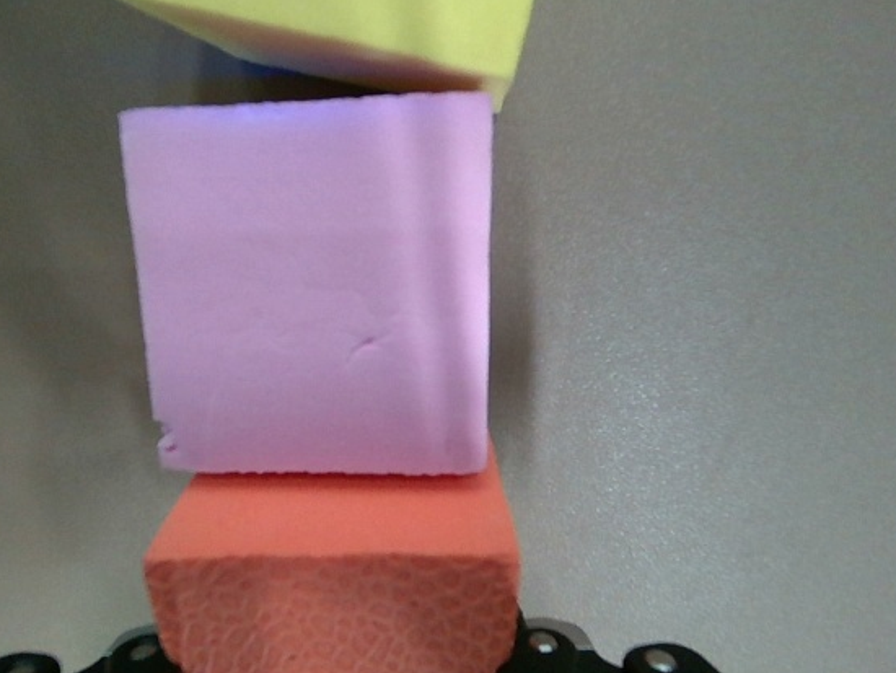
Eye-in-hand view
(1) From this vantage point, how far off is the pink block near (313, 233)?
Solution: roughly 10.2 centimetres
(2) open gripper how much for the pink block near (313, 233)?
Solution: roughly 5.8 centimetres
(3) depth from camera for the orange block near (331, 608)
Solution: roughly 9.9 centimetres
